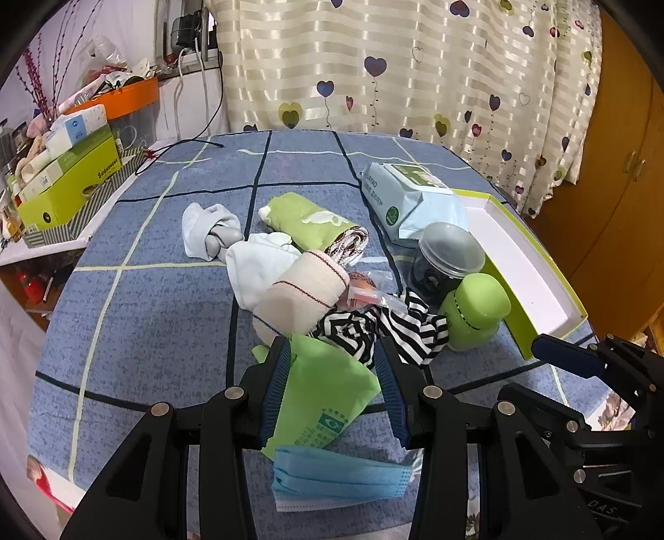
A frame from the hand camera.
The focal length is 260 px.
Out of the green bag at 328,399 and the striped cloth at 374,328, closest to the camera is the green bag.
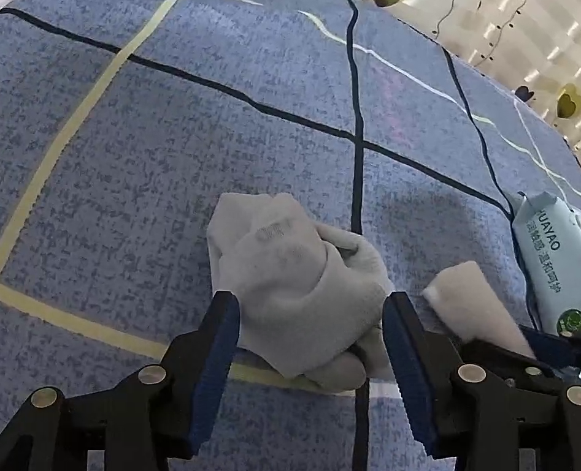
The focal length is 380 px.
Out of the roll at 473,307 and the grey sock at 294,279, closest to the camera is the grey sock.
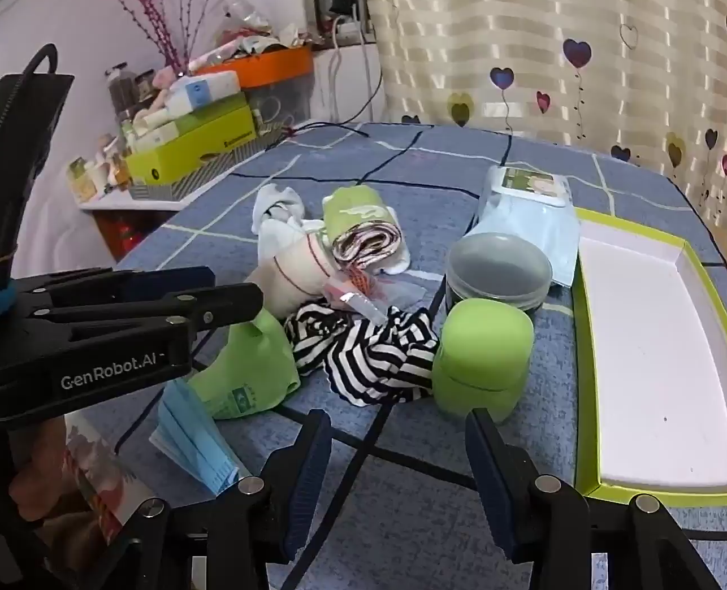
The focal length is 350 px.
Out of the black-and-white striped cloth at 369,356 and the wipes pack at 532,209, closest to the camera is the black-and-white striped cloth.
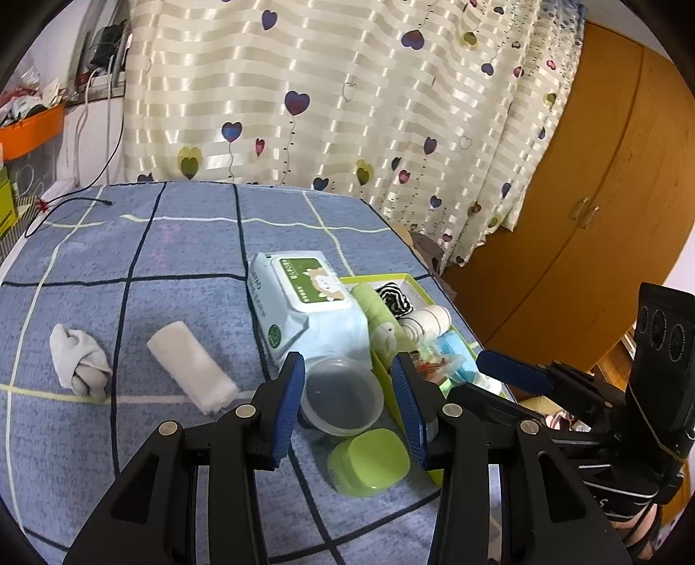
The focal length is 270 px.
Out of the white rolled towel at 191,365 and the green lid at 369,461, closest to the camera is the green lid.
